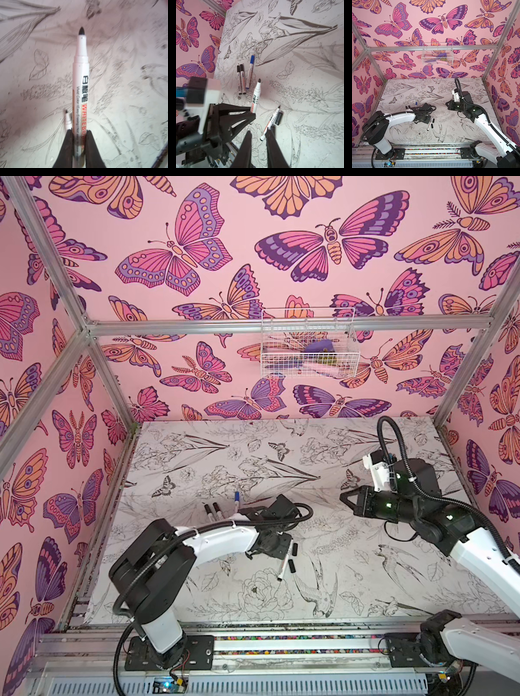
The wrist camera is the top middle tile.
(1) Which lies at a shorter distance from the camera: the spot at pixel [325, 105] or the loose pen near [270, 123]?
Options: the loose pen near [270, 123] | the spot at pixel [325, 105]
Solution: the spot at pixel [325, 105]
(2) Depth of the spot at pixel [208, 32] from the viewer?
Options: 123.5 cm | 65.7 cm | 34.9 cm
Solution: 65.7 cm
(3) Which has the lower depth value, the black cap near [278, 118] or the spot at pixel [243, 135]?
Options: the black cap near [278, 118] | the spot at pixel [243, 135]
Solution: the black cap near [278, 118]
(4) The spot at pixel [263, 31] — depth?
Options: 75.0 cm | 39.3 cm | 143.0 cm
Solution: 39.3 cm
(5) camera to the spot at pixel [277, 20] distance pls
Options: 35.5 cm | 18.1 cm | 136.4 cm | 69.6 cm
Solution: 35.5 cm
(6) I'd like the distance from the camera to the spot at pixel [217, 142].
Options: 11.4 cm | 25.0 cm | 37.0 cm | 16.9 cm
Solution: 16.9 cm
